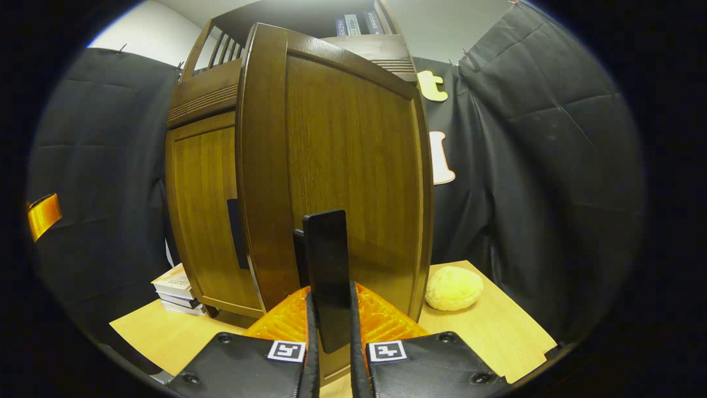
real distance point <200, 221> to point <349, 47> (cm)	49
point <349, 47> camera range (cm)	29
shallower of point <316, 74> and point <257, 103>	point <257, 103>
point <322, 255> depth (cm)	12
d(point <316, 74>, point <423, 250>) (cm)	32
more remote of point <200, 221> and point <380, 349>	point <200, 221>
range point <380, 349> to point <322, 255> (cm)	7
